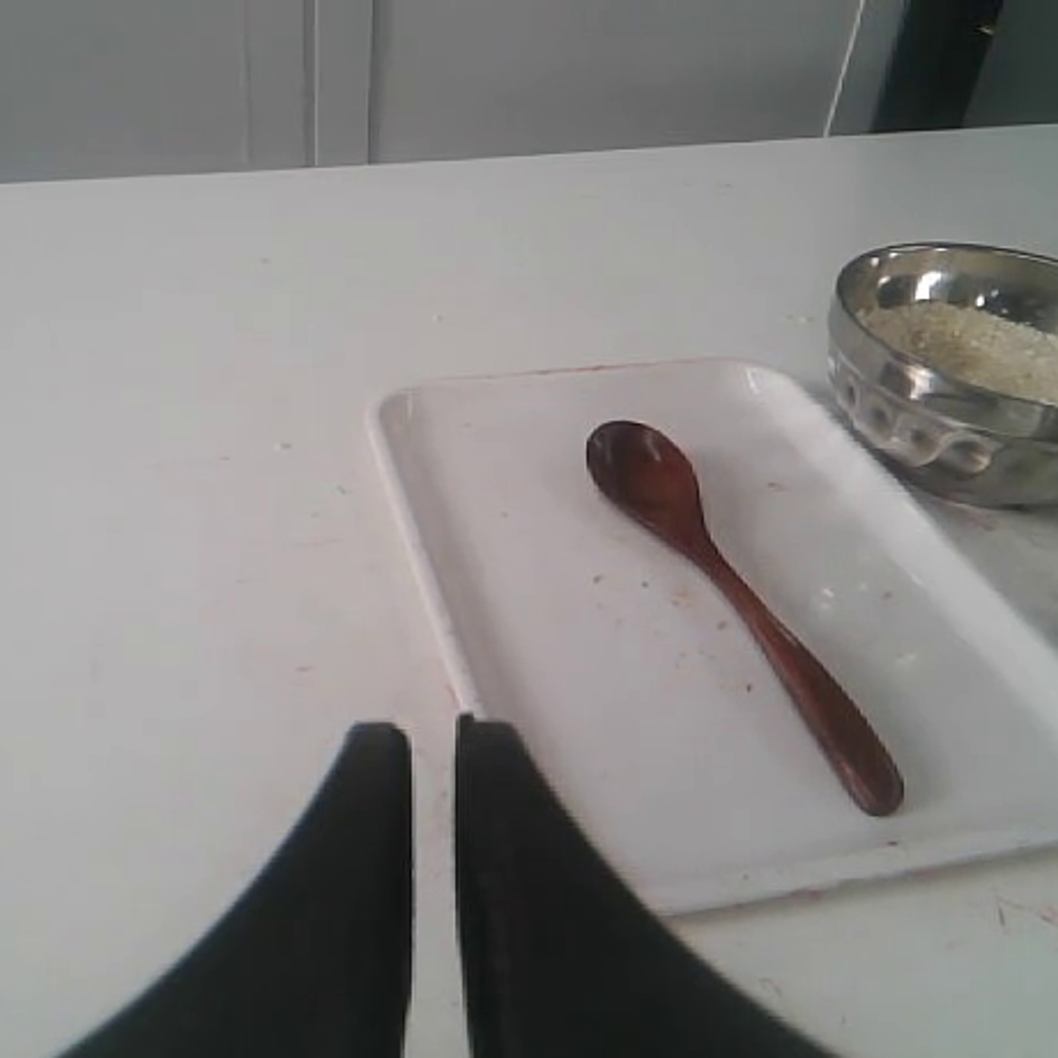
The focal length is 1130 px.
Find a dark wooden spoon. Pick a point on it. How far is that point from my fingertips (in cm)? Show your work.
Where the fingertips would meet: at (430, 802), depth ≈ 12.0 cm
Dark wooden spoon: at (737, 601), depth ≈ 43.0 cm
Ahead = object depth - fingertip depth = 43.0 - 12.0 = 31.0 cm
Right of the fingertips ≈ 12.1 cm
Down from the fingertips ≈ 0.6 cm
Distance = √(ahead² + right² + down²) = √(31.0² + 12.1² + 0.6²) = 33.3 cm
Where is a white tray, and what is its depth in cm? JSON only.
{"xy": [534, 596], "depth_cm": 43.2}
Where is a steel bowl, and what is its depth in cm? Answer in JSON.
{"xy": [971, 435], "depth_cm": 46.1}
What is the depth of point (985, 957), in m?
0.33
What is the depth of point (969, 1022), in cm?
31.2
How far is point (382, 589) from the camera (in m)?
0.43
